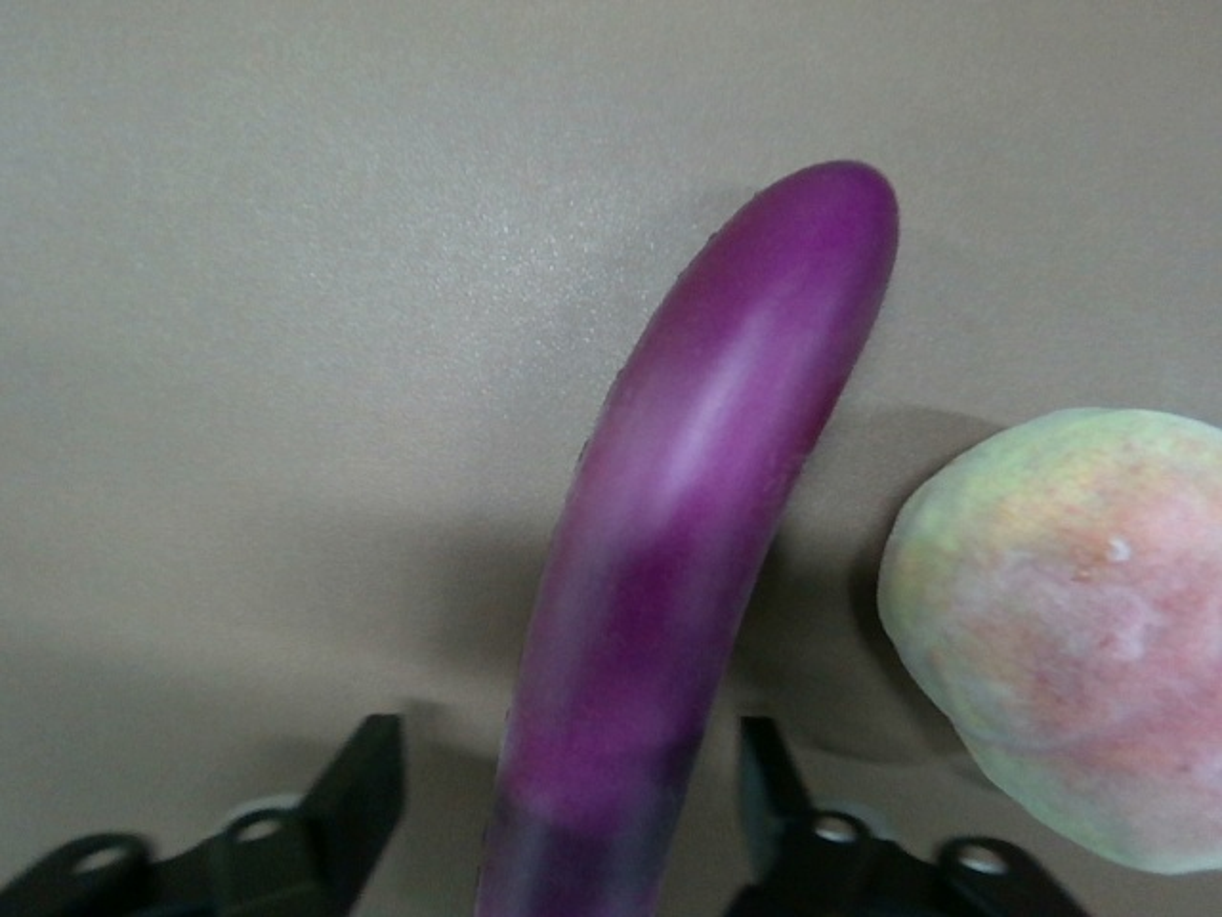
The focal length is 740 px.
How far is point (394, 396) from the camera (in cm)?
16.3
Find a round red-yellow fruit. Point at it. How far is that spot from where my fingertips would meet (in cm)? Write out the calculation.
Where the fingertips would meet: pixel (570, 746), depth ≈ 16.4 cm
Round red-yellow fruit: pixel (1051, 583), depth ≈ 11.3 cm
Forward = object depth - fingertip depth = 11.3 - 16.4 = -5.1 cm
Right of the fingertips ≈ 7.7 cm
Down from the fingertips ≈ -4.4 cm
Distance = √(forward² + right² + down²) = √((-5.1)² + 7.7² + (-4.4)²) = 10.2 cm
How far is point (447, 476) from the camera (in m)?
0.16
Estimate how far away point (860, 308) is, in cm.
13.3
